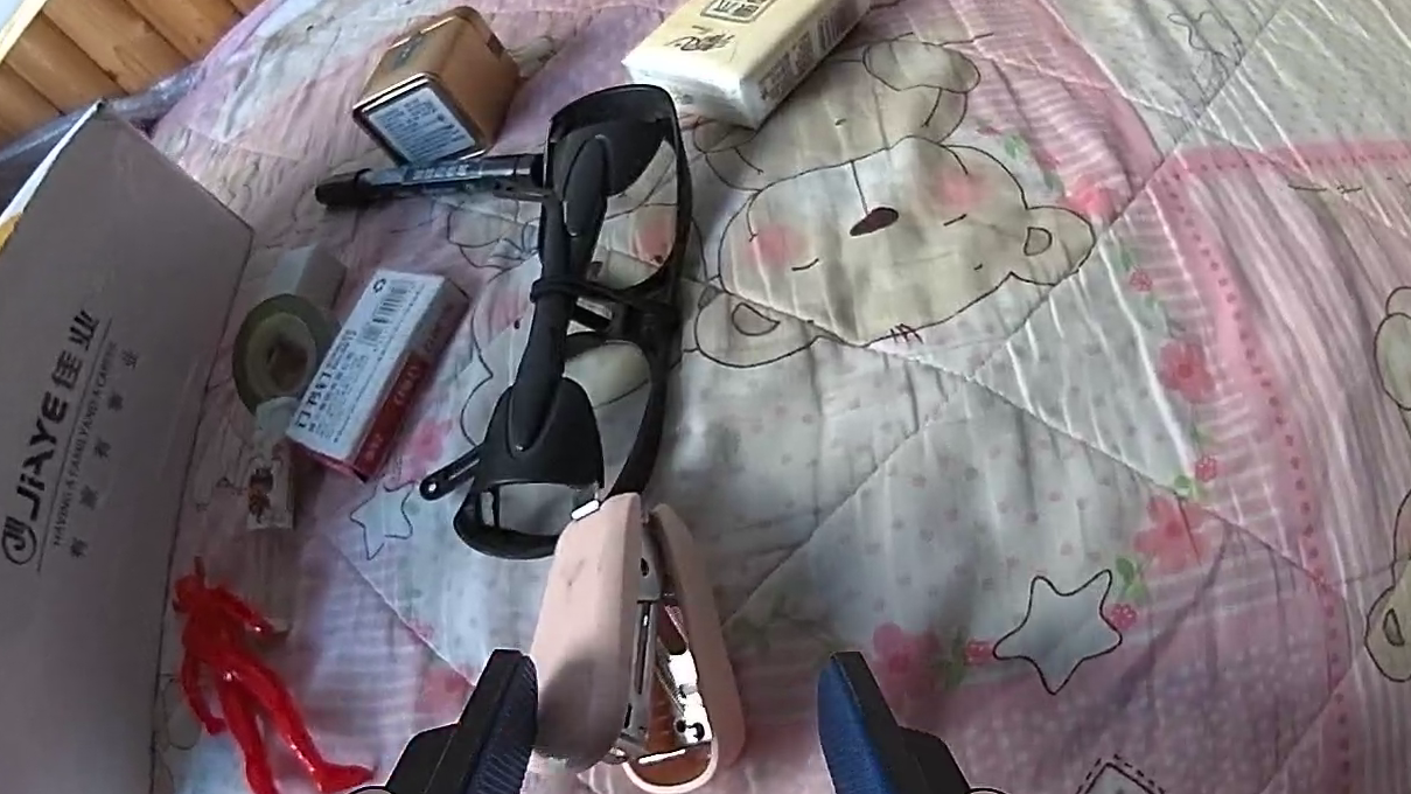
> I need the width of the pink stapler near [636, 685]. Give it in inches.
1.5 inches
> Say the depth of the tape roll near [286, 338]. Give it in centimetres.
23.6 centimetres
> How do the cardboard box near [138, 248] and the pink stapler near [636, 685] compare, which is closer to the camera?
the pink stapler
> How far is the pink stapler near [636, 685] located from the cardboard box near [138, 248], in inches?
11.6 inches
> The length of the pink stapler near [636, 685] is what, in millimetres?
61 millimetres
